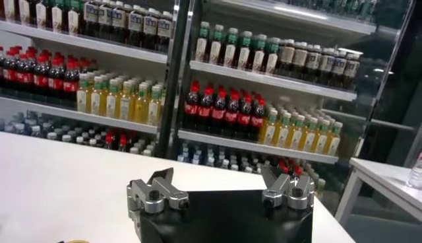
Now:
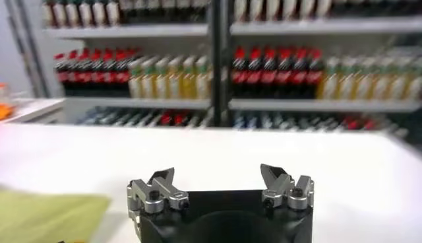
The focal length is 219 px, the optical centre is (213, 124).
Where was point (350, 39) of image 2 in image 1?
[291, 95]
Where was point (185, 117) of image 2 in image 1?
[131, 139]
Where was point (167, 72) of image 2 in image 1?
[120, 91]
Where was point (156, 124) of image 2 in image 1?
[98, 142]
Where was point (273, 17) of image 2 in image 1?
[229, 62]
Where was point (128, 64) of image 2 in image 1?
[80, 74]
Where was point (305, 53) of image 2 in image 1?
[252, 99]
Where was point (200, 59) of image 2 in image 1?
[156, 85]
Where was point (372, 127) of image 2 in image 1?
[301, 173]
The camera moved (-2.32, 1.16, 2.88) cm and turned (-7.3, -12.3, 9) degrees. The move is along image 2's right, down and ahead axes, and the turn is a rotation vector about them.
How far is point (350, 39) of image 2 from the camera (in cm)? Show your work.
Match in image 1: (291, 95)
Lens distortion: small
Corrected for the turn = (291, 95) rotated by (7.3, 12.3, -9) degrees = (344, 43)
Disparity in x = 344 - 350 = -6 px, too small to triangulate
Depth by eye ≈ 123.9 cm
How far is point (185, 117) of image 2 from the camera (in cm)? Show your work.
Match in image 1: (131, 139)
Lens distortion: small
Corrected for the turn = (131, 139) rotated by (7.3, 12.3, -9) degrees = (182, 119)
Disparity in x = 182 - 185 = -3 px, too small to triangulate
Depth by eye ≈ 129.2 cm
